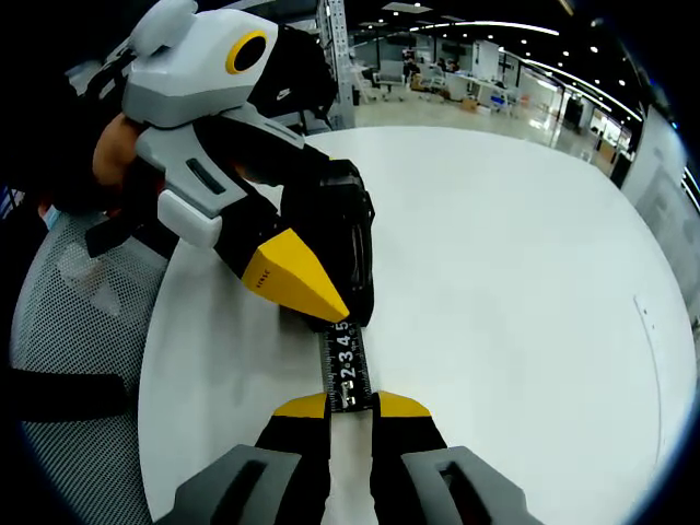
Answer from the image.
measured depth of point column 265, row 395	131 mm.
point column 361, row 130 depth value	371 mm.
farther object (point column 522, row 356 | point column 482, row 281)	Point column 482, row 281.
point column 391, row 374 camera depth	135 mm.
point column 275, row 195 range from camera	275 mm.
